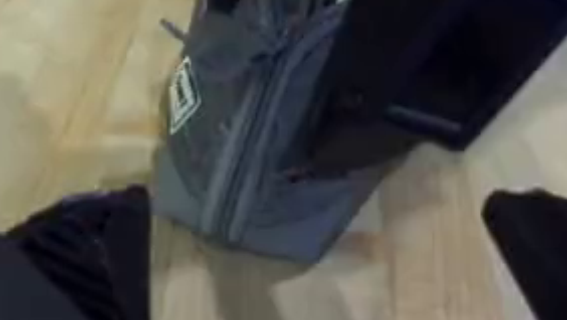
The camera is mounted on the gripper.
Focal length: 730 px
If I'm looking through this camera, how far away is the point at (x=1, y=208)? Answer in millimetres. 308 millimetres or so.
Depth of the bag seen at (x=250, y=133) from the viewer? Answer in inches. It's roughly 11.0 inches from the lens.
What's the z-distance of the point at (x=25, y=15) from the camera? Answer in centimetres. Roughly 42.8 centimetres from the viewpoint.
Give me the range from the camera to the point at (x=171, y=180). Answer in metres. I'd say 0.310 metres.
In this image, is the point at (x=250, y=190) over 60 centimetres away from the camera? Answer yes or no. No
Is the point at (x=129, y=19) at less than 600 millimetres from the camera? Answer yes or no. Yes
